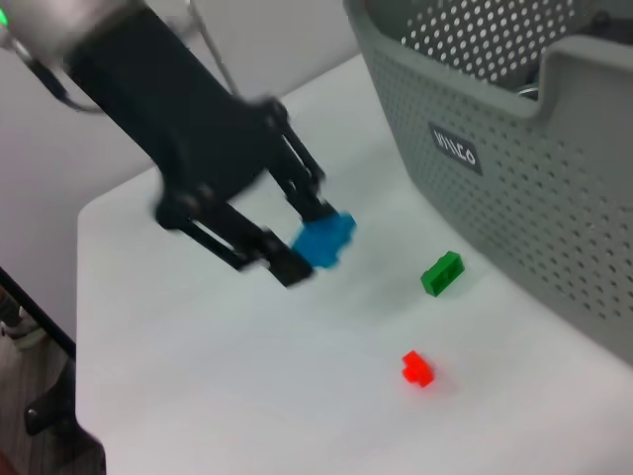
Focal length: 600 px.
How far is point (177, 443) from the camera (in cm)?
41.1
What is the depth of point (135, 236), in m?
0.659
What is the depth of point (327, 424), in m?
0.374
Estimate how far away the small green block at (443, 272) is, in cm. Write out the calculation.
True span ≈ 3.4 cm
Opposite edges: (426, 289), (460, 257)
Apparent span = √((460 - 426)² + (289 - 257)²) = 47 px
Depth = focal length · true span / apparent span = 600 · 3.4 / 47 = 43.4 cm
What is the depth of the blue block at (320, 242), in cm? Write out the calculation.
True span ≈ 3.7 cm
Opposite edges: (309, 262), (338, 214)
Apparent span = √((338 - 309)² + (262 - 214)²) = 56 px
Depth = focal length · true span / apparent span = 600 · 3.7 / 56 = 39.6 cm
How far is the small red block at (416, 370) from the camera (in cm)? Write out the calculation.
True span ≈ 2.1 cm
Opposite edges: (403, 357), (429, 383)
Apparent span = √((429 - 403)² + (383 - 357)²) = 37 px
Depth = focal length · true span / apparent span = 600 · 2.1 / 37 = 34.1 cm
